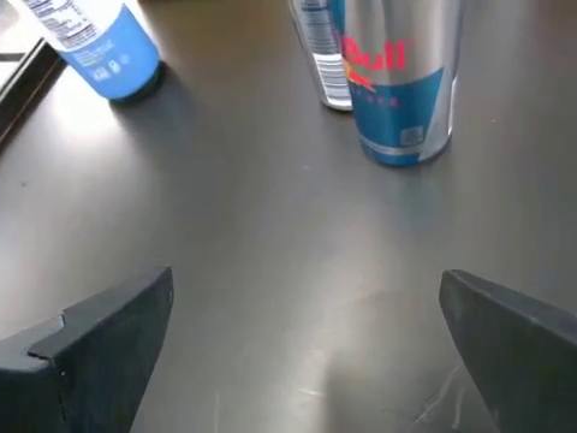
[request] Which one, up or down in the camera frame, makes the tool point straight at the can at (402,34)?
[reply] up
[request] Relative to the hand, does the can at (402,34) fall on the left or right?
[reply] right
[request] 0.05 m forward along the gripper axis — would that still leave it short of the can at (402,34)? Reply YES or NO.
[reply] YES
